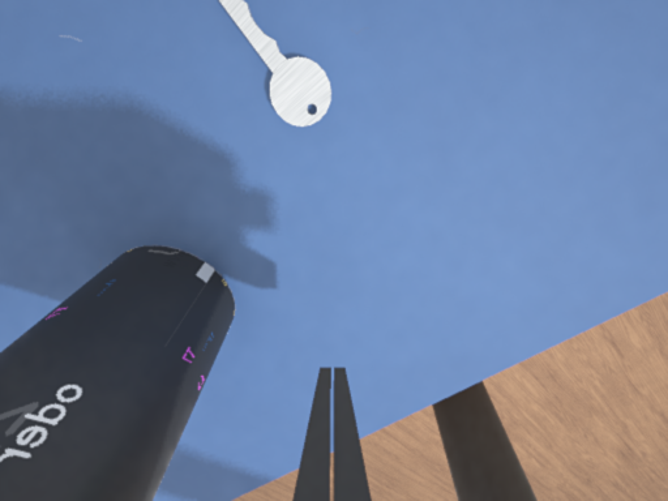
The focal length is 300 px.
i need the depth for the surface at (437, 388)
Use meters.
around 0.200 metres
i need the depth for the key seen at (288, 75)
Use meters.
around 0.109 metres
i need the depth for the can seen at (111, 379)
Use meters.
around 0.090 metres
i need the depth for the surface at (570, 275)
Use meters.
around 0.153 metres
